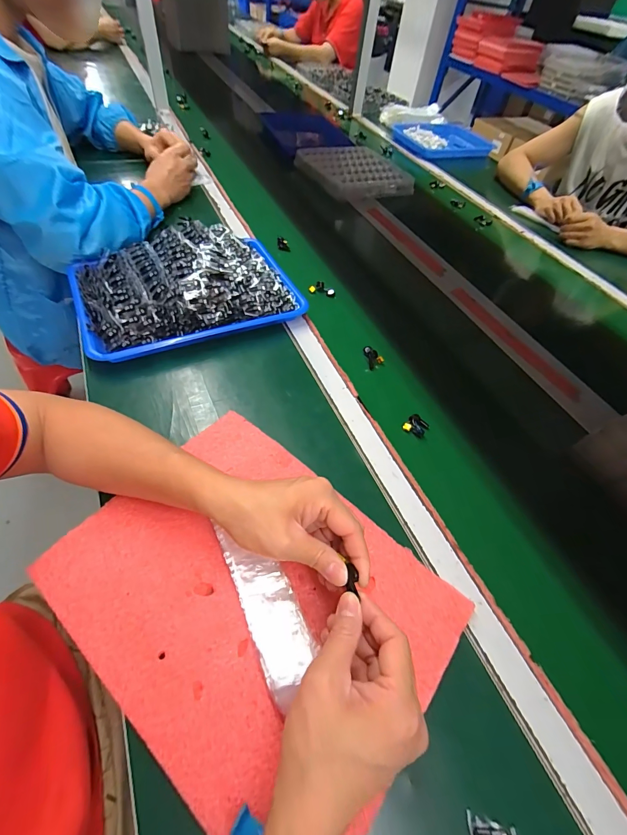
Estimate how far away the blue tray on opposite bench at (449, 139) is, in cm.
128.5
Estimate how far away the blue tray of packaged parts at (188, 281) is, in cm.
57.3
